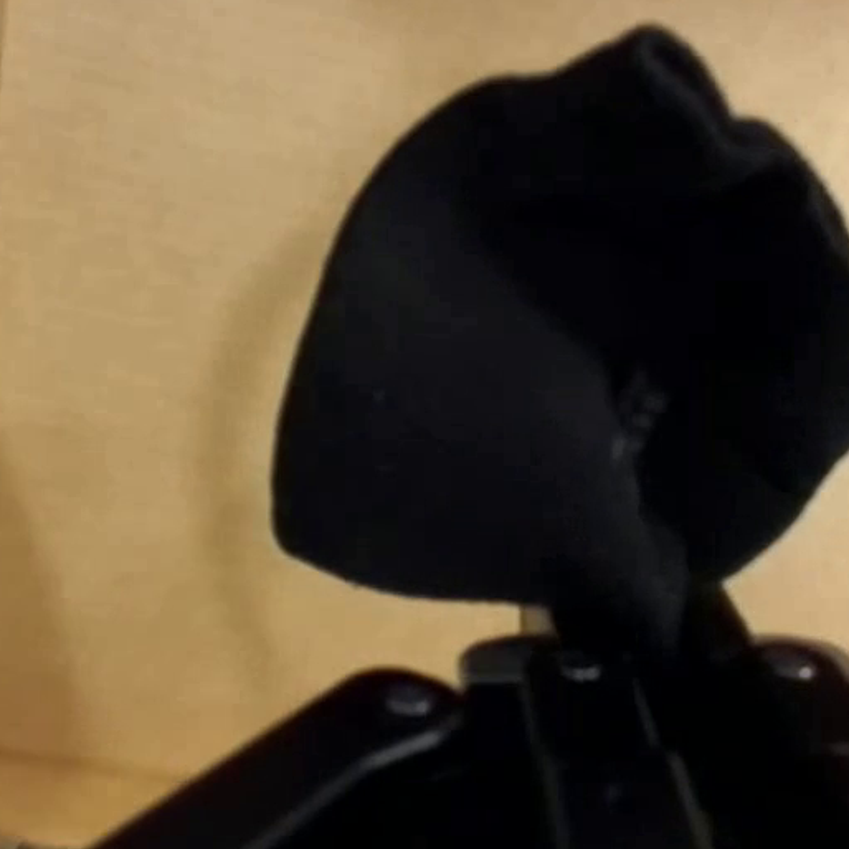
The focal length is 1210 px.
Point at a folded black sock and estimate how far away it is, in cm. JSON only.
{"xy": [464, 407], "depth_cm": 13.5}
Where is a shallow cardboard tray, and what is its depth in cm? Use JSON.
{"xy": [116, 455], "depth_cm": 38.3}
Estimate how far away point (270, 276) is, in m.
0.365
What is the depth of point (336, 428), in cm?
13.9
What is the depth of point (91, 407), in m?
0.376
